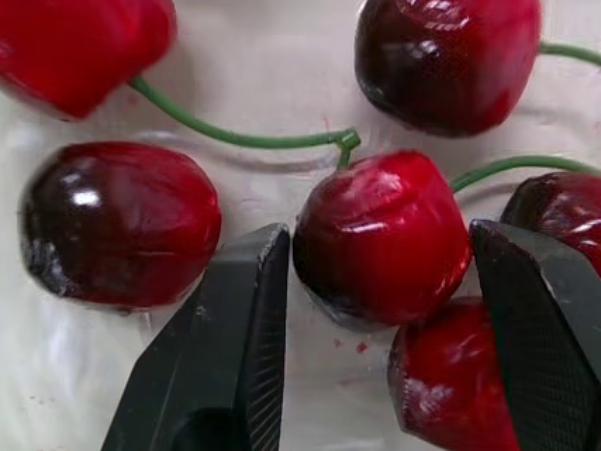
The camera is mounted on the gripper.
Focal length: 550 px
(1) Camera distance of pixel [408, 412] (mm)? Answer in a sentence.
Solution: The camera is separated from pixel [408, 412] by 97 mm.
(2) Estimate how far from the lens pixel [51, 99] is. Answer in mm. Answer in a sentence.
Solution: Measured from the camera, pixel [51, 99] is 88 mm away.
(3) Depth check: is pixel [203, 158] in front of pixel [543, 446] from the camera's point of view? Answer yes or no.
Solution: no
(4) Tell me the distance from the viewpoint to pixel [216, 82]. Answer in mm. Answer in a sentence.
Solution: The distance between the lens and pixel [216, 82] is 107 mm.
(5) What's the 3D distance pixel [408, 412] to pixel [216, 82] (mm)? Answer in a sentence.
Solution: distance from pixel [408, 412] to pixel [216, 82] is roughly 71 mm
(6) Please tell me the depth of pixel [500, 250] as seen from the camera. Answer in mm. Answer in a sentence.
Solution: Looking through the camera, pixel [500, 250] is about 85 mm away.
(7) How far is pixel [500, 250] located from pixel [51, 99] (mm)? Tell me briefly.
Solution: Straight-line distance, pixel [500, 250] to pixel [51, 99]: 75 mm.
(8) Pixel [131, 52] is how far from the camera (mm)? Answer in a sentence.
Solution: Pixel [131, 52] sits 92 mm from the camera.
